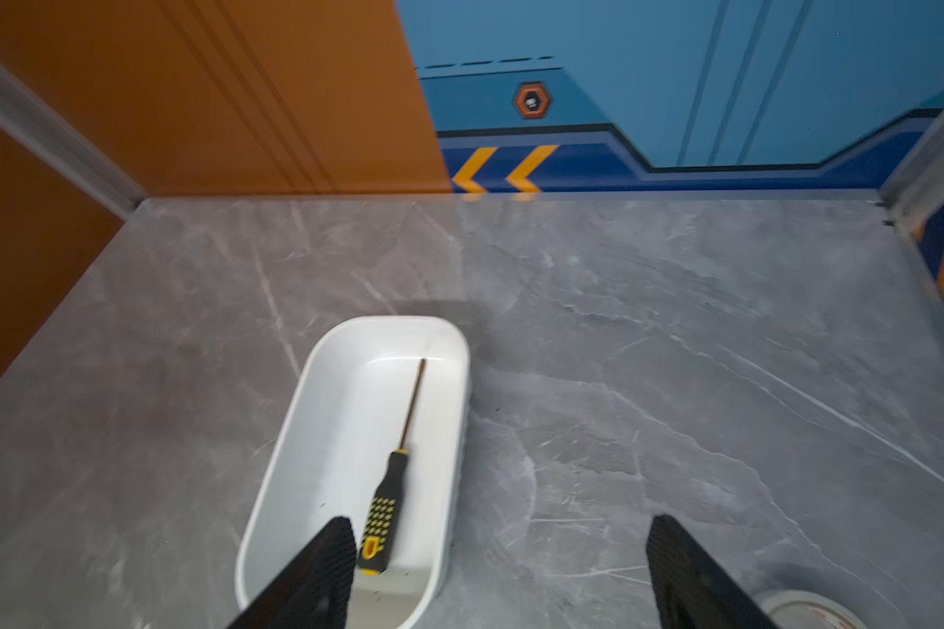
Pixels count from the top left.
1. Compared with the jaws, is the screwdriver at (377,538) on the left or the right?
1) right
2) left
2)
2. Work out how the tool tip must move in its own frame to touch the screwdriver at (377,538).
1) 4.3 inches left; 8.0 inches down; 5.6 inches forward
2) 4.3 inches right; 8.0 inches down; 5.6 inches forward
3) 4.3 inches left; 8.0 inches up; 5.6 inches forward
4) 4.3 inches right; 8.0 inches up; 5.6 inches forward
1)
